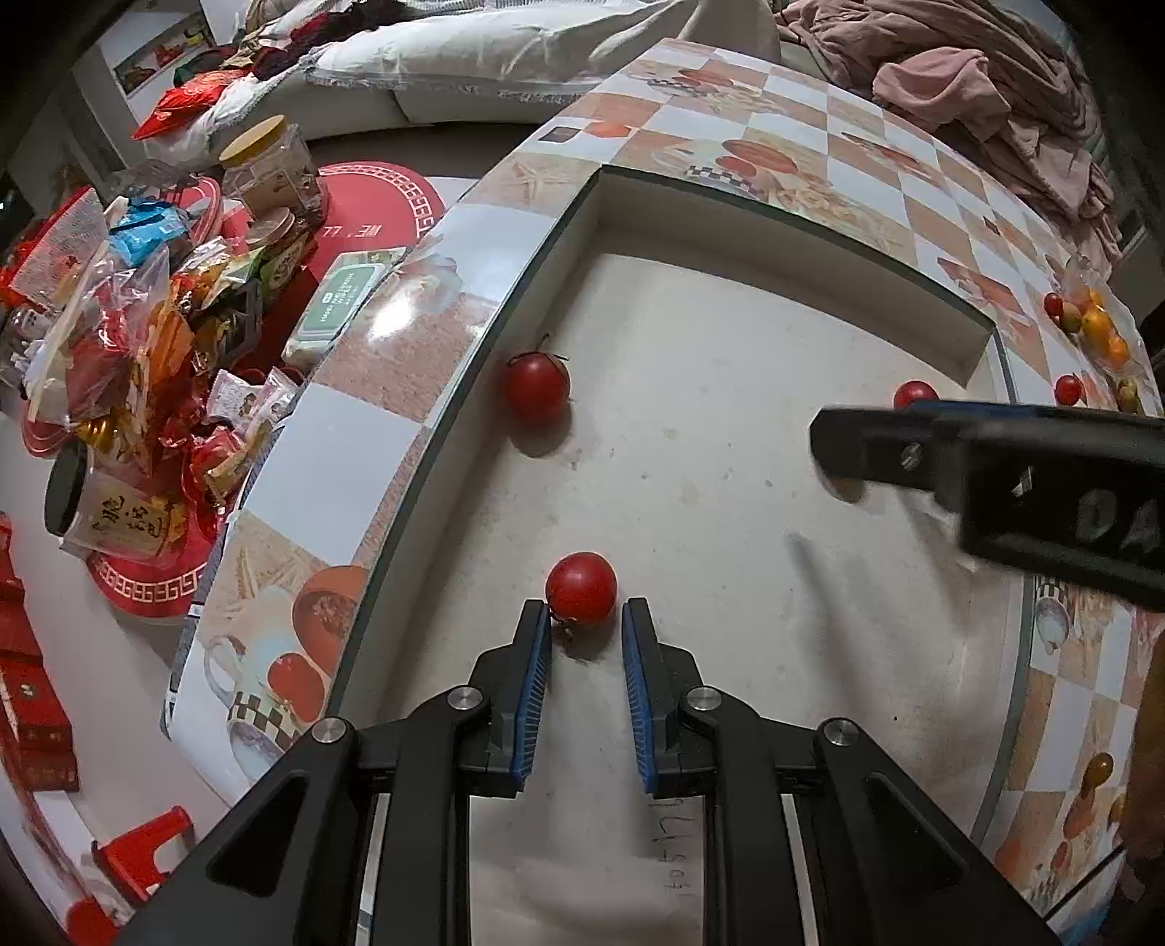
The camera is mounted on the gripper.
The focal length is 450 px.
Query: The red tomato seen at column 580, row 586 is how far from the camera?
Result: ~0.12 meters
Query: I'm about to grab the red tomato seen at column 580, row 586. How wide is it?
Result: ~0.02 meters
